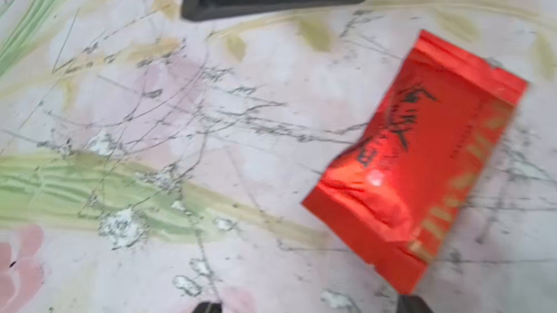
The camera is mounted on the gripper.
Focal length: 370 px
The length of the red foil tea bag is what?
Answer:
4.1 inches
